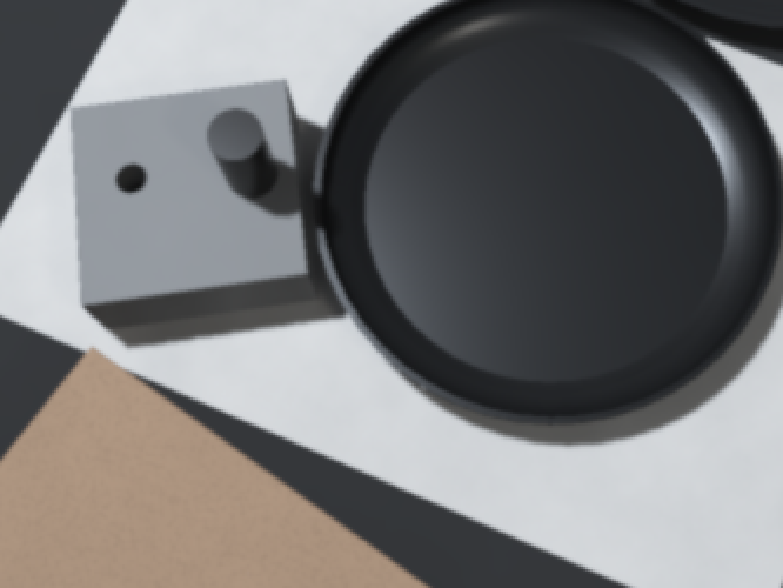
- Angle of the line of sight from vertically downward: 15 deg
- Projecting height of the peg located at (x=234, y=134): 4.9 centimetres
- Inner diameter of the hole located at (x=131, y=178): 1.5 centimetres
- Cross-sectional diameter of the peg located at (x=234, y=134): 2.4 centimetres
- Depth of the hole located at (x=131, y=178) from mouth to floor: 2.4 centimetres
